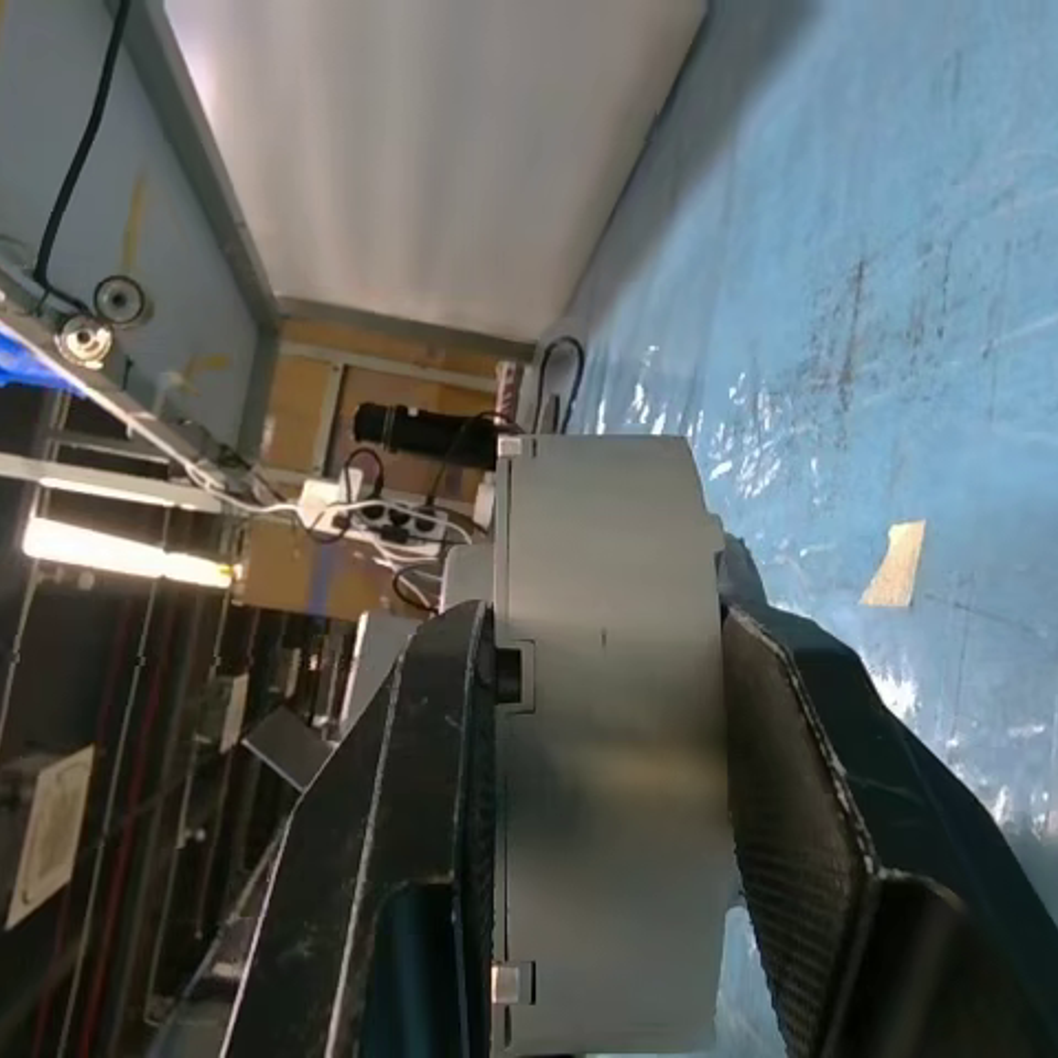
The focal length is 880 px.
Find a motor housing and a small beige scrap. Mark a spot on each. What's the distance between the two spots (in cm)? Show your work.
Motor housing: at (605, 730), depth ≈ 9.0 cm
Small beige scrap: at (893, 565), depth ≈ 24.1 cm
Offset in the image plane ≈ 9.8 cm
Depth offset = 24.1 - 9.0 = 15.1 cm
Straight-line distance = sqrt(offset in the image plane^2 + depth offset^2) = sqrt(9.8^2 + 15.1^2) = 18.0 cm
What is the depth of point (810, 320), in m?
0.33
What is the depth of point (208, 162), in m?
0.73
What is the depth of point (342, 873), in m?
0.06
